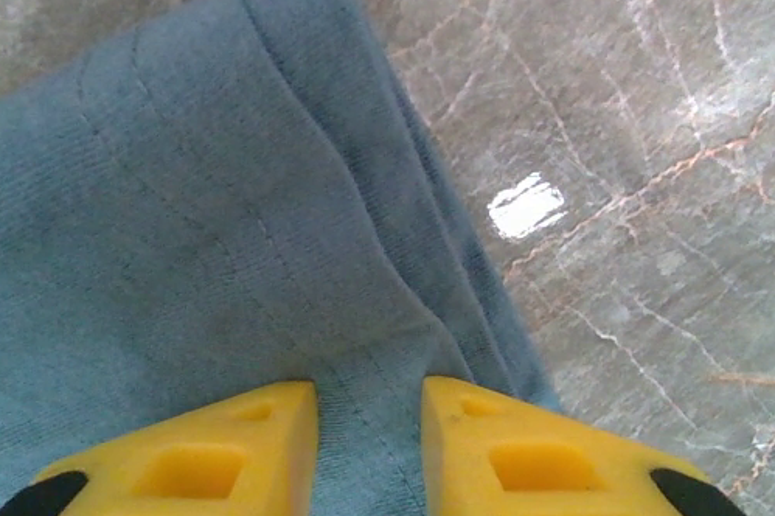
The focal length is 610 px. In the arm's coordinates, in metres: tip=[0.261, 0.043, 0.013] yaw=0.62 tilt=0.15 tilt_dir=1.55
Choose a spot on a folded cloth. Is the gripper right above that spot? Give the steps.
Folded cloth: at (142, 243)
Going straight down, the gripper lands at: (367, 405)
Error right in the image ≈ -0.028 m
Error up in the image ≈ 0.033 m
Image right, in the arm's axes = (cos(yaw), sin(yaw)) = (cos(0.62), sin(0.62)) = (0.814, 0.581)
Image up, in the arm's axes = (-sin(yaw), cos(yaw)) = (-0.581, 0.814)
Move = error right × image right + error up × image up = -0.028 × (0.814, 0.581) + 0.033 × (-0.581, 0.814) = (-0.042, 0.011) m
Target = tip + move = (0.261, 0.043) + (-0.042, 0.011) = (0.219, 0.054) m
Distance to move = √((-0.042)² + 0.011²) = 0.043 m
Lined up (within 0.02 m)? 0.043 ≥ 0.02, so no
